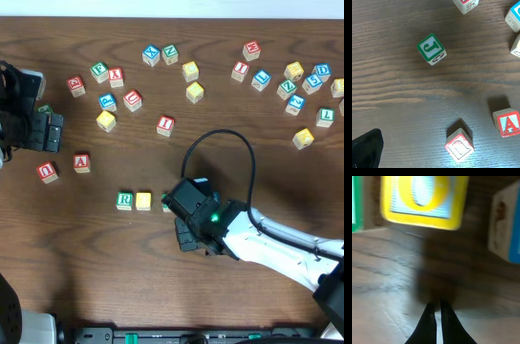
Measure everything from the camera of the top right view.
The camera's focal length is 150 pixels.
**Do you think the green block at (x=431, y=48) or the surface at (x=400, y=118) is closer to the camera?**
the green block at (x=431, y=48)

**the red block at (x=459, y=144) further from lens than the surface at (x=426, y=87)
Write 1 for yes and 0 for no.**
0

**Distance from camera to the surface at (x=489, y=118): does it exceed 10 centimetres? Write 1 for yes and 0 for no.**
1

